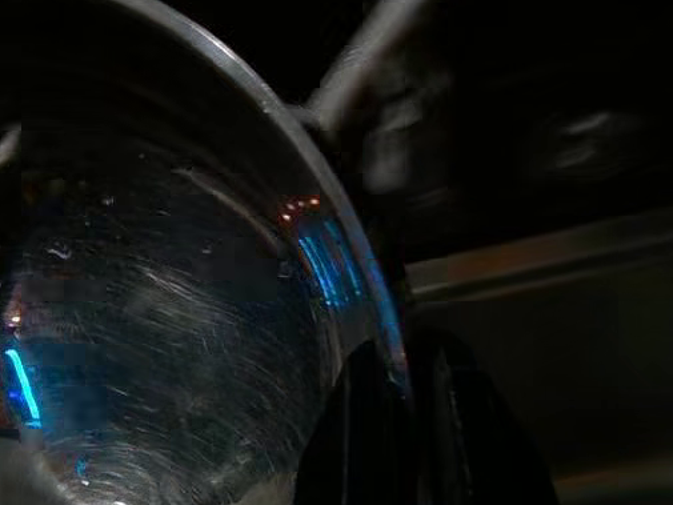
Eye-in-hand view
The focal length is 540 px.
Can you tell how far the bowl @ column 137, row 361 is from the camera? Tell me briefly. The depth is 13.6 cm.
Estimate depth: the point at column 109, row 393. Tell me briefly. Looks like 13.8 cm.
Could you figure out which of the point at column 108, row 265 and the point at column 167, row 33 is farther away? Tell me briefly. The point at column 108, row 265 is deeper.
Estimate depth: the point at column 237, row 177. Tell me briefly. 11.8 cm or so.
What's the distance from my viewpoint to the point at column 123, row 411? Tell me briefly. Roughly 13.7 cm.
So how far away from us is the point at column 15, row 173 in this picture? Tell me briefly. Close to 13.8 cm.
what depth is the point at column 111, row 192 at
Tell me briefly. Looks like 13.4 cm.
